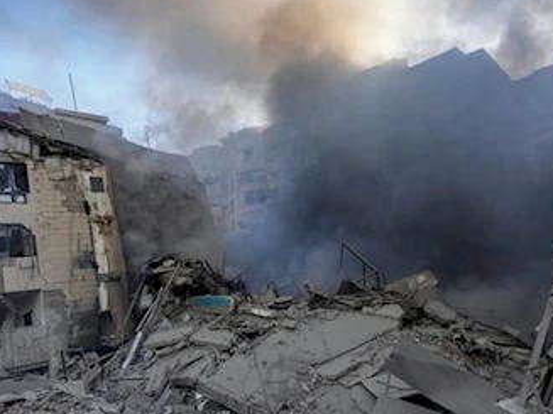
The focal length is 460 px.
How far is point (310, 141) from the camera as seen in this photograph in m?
23.0

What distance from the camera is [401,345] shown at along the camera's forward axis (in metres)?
8.70

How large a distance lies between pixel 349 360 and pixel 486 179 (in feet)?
43.3

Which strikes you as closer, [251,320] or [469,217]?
[251,320]

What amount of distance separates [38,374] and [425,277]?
482 inches

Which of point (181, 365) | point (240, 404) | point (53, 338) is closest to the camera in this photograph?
point (240, 404)

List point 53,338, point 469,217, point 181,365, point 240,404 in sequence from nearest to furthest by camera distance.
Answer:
point 240,404, point 181,365, point 53,338, point 469,217

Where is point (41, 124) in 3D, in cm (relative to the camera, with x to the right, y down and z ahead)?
(-933, -330, 1770)

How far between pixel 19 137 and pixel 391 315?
14566 millimetres

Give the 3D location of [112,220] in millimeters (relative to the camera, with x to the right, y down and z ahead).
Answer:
(-6408, 493, 17797)

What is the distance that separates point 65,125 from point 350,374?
15776 millimetres

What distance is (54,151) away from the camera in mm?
17320

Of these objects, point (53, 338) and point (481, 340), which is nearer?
point (481, 340)

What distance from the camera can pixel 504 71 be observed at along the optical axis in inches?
811

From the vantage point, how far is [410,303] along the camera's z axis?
10975 mm

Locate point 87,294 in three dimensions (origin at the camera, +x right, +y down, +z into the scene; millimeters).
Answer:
(-6800, 3109, 16533)

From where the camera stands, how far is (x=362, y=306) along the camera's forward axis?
10.9 m

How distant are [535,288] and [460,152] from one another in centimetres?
671

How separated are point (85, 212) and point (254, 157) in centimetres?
2080

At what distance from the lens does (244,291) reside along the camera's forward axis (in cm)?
1744

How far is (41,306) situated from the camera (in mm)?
15622

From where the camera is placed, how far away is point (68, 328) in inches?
627
